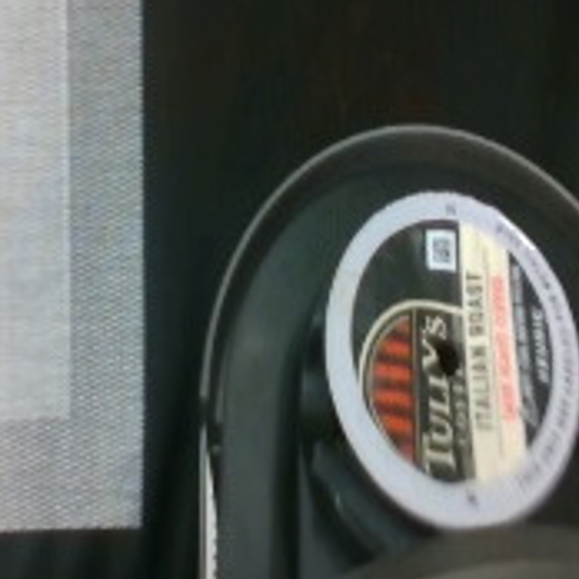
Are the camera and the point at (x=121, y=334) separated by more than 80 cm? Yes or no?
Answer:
no
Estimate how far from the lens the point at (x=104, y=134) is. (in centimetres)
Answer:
45 cm
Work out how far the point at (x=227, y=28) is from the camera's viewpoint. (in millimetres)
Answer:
453 mm
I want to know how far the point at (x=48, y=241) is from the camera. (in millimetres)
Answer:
455 mm
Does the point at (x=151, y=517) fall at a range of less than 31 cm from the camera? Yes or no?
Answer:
no
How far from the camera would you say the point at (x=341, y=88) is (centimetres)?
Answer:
45 cm
